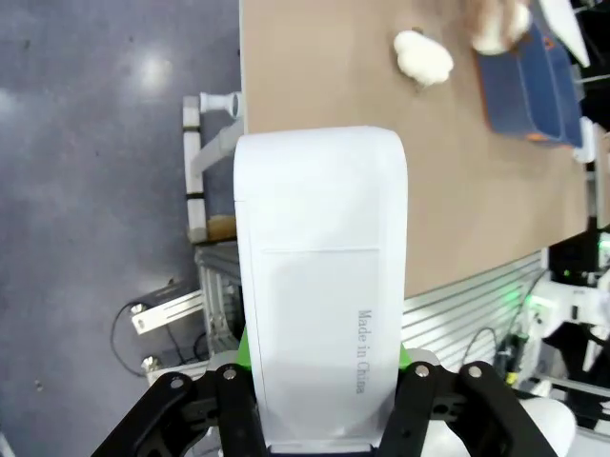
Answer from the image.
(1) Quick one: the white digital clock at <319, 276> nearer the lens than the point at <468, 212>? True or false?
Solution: true
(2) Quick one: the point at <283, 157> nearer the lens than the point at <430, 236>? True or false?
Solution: true
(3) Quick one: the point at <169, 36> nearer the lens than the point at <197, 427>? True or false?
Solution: false
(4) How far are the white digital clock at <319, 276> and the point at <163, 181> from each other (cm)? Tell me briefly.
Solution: Straight line: 115.5 cm.
